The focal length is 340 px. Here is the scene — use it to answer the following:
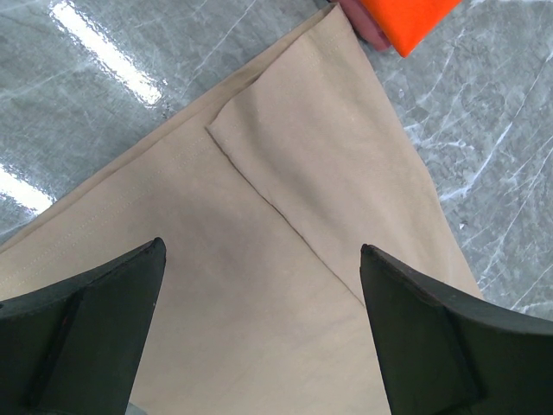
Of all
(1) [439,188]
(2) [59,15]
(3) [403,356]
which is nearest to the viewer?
(3) [403,356]

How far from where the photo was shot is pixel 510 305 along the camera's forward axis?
0.473 metres

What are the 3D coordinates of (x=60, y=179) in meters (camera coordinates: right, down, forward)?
(-0.129, -0.018, 0.201)

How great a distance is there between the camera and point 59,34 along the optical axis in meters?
0.184

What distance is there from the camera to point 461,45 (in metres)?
0.316

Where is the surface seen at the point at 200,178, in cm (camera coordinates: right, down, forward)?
(-5.2, -2.2, 23.8)

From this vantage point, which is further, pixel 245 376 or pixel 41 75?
pixel 245 376

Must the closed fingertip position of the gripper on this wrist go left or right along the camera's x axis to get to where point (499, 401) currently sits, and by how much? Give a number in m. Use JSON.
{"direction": "right", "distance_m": 0.047}

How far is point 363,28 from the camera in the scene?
0.246 metres

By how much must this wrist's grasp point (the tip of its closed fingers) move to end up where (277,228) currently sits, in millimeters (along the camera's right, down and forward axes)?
(8, -2, 126)

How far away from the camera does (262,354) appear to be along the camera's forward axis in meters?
0.299

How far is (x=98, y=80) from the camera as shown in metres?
0.198

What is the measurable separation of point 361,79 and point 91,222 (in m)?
0.227

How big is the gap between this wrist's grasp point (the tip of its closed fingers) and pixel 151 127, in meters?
0.122

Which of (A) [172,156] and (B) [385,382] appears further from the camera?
(A) [172,156]

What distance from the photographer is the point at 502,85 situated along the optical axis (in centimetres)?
35.4

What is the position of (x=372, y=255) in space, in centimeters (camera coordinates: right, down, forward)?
(3.8, 1.8, 13.1)

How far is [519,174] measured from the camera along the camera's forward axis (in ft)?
1.333

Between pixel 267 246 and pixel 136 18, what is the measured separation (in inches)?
7.07

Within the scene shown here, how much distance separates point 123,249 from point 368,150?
212 millimetres

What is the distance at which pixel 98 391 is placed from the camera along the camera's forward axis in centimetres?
9.6

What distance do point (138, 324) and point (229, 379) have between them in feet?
0.655

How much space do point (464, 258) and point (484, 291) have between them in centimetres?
7.7

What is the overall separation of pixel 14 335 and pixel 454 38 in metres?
0.374

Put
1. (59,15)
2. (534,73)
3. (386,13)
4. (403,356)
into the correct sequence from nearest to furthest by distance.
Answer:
(403,356) → (59,15) → (386,13) → (534,73)

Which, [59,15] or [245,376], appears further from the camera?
[245,376]

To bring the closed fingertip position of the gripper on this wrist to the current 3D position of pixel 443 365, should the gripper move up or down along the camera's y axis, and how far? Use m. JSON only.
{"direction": "down", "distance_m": 0.017}
